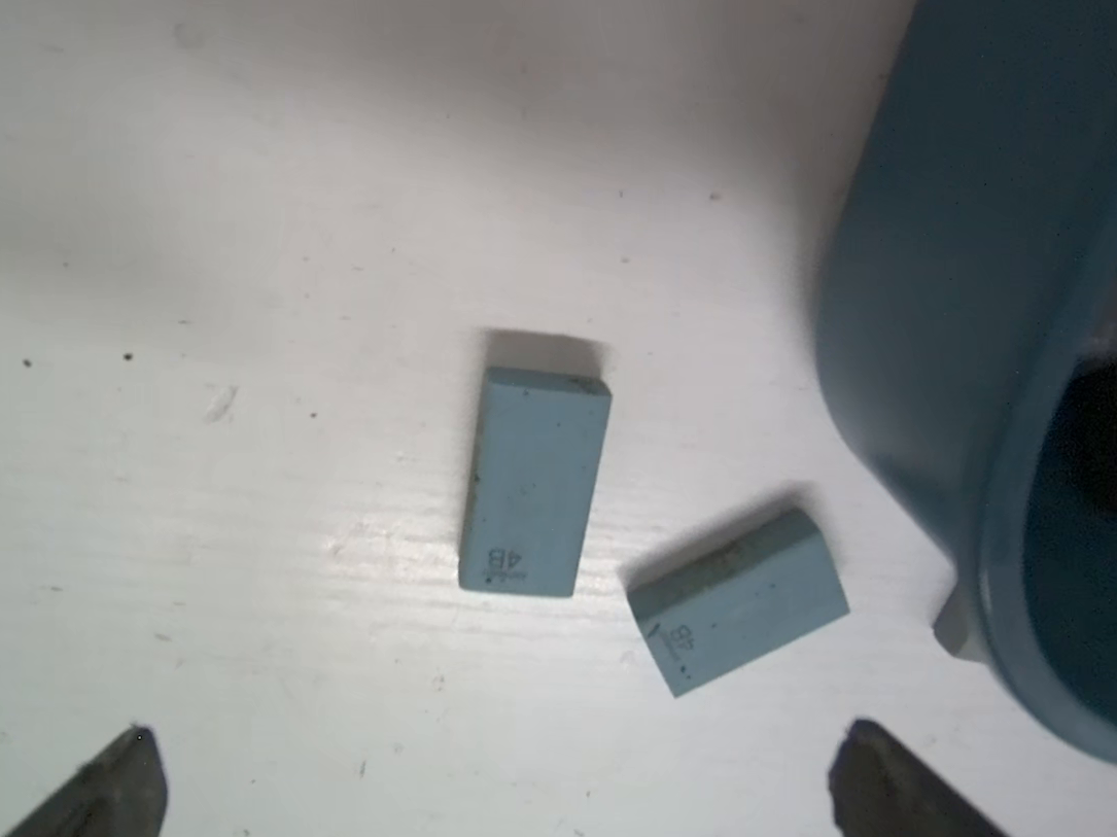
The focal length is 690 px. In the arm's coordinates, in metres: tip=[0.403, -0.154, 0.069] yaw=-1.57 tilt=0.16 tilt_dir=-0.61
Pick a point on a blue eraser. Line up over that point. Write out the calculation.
Blue eraser: at (533, 491)
Going straight down, the gripper lands at: (483, 549)
Error right in the image ≈ 0.010 m
Error up in the image ≈ 0.012 m
Image right, in the arm's axes = (cos(yaw), sin(yaw)) = (cos(-1.57), sin(-1.57)) = (0.001, -1.000)
Image up, in the arm's axes = (-sin(yaw), cos(yaw)) = (1.000, 0.001)
Move = error right × image right + error up × image up = 0.010 × (0.001, -1.000) + 0.012 × (1.000, 0.001) = (0.012, -0.010) m
New position = tip + move = (0.403, -0.154) + (0.012, -0.010) = (0.415, -0.164) m
Distance to move = √(0.012² + (-0.010)²) = 0.016 m
Lined up to begin with (within 0.02 m)? 0.016 < 0.02, so yes
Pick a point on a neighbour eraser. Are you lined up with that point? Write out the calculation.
Neighbour eraser: at (736, 598)
Going straight down, the gripper lands at: (483, 549)
Error right in the image ≈ 0.055 m
Error up in the image ≈ -0.015 m
Image right, in the arm's axes = (cos(yaw), sin(yaw)) = (cos(-1.57), sin(-1.57)) = (0.001, -1.000)
Image up, in the arm's axes = (-sin(yaw), cos(yaw)) = (1.000, 0.001)
Move = error right × image right + error up × image up = 0.055 × (0.001, -1.000) + (-0.015) × (1.000, 0.001) = (-0.015, -0.055) m
New position = tip + move = (0.403, -0.154) + (-0.015, -0.055) = (0.388, -0.209) m
Distance to move = √((-0.015)² + (-0.055)²) = 0.057 m
Lined up (within 0.02 m)? 0.057 ≥ 0.02, so no
